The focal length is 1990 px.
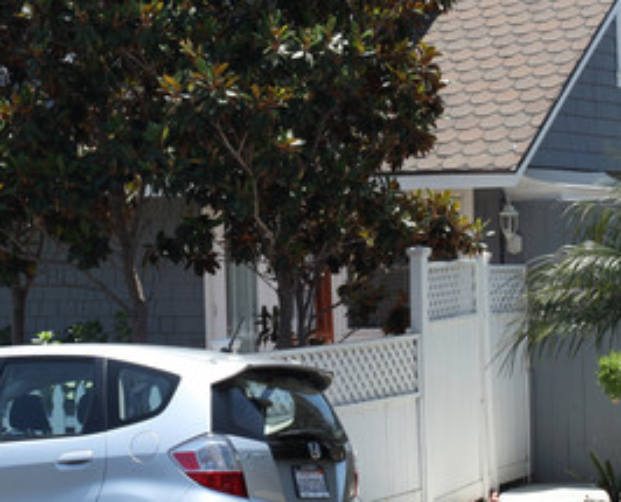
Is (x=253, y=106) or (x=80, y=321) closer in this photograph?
(x=253, y=106)

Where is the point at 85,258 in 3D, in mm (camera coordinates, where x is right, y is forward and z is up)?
(-1704, 14999, -54)

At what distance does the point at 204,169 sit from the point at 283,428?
3760 mm

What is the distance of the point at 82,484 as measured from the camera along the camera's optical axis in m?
10.0

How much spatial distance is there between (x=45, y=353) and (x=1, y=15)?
4.85 metres

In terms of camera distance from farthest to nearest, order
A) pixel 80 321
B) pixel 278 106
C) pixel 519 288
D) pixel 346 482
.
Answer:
pixel 80 321, pixel 519 288, pixel 278 106, pixel 346 482

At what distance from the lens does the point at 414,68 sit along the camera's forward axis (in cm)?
1484

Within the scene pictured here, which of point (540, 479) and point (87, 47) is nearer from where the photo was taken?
point (87, 47)

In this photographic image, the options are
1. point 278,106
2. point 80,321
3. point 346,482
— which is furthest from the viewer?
point 80,321

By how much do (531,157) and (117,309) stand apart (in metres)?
4.72

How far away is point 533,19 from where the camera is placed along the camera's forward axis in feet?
63.4

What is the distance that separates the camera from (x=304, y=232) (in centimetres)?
1481

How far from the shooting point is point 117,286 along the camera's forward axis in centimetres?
2025

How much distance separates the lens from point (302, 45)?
13.6m

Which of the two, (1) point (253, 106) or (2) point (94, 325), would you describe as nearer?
(1) point (253, 106)

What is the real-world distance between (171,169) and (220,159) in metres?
0.35

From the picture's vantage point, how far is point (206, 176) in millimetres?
13782

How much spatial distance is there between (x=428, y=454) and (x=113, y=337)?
563 centimetres

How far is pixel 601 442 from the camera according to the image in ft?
55.6

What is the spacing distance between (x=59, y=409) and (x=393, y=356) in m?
4.34

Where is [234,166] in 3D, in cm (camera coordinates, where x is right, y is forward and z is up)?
(-53, 1382, 59)

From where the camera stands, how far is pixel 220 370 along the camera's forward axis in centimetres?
1027

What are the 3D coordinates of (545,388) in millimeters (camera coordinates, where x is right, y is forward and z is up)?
(2018, 17267, -1181)
